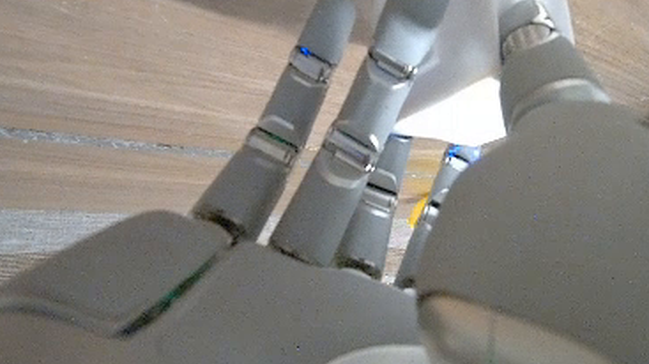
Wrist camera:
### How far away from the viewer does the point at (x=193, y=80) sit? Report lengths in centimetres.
21.0 cm

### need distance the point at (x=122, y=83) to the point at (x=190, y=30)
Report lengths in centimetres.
6.4 cm

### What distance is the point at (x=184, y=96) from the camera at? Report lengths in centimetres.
22.5 cm

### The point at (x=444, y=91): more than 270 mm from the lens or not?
no

